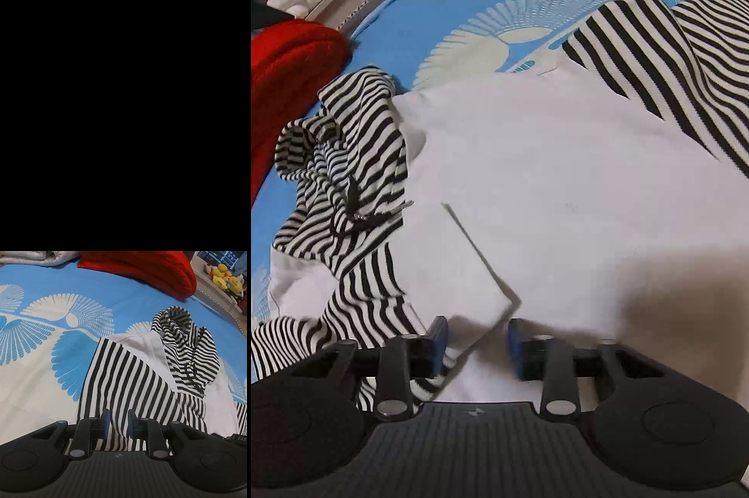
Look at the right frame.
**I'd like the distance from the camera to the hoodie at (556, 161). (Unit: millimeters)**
191 mm

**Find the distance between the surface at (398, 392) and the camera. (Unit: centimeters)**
6.0 cm

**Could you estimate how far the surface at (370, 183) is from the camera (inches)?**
10.3 in

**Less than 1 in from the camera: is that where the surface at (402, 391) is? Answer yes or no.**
no

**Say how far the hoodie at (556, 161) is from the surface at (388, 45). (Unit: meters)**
0.446 m

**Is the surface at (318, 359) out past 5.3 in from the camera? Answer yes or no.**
no

